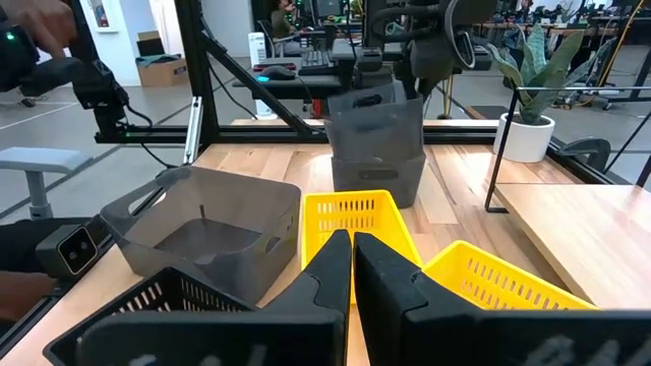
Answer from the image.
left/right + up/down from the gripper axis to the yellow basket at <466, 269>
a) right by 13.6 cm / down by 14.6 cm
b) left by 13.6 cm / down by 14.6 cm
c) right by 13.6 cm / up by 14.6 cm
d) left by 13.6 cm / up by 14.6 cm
a
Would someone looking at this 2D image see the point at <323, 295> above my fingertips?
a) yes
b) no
b
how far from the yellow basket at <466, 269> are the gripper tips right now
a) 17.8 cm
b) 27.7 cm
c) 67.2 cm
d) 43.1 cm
b
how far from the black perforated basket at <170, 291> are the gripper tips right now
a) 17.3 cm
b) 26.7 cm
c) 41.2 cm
b
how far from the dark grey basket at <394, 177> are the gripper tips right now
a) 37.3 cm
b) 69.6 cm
a
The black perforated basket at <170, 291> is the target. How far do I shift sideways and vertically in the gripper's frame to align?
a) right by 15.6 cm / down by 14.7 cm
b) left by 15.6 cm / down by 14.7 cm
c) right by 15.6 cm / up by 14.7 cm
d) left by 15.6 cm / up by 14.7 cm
b
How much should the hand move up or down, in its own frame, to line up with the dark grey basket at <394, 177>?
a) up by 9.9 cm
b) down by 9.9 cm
b
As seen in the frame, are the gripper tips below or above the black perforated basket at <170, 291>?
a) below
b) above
b
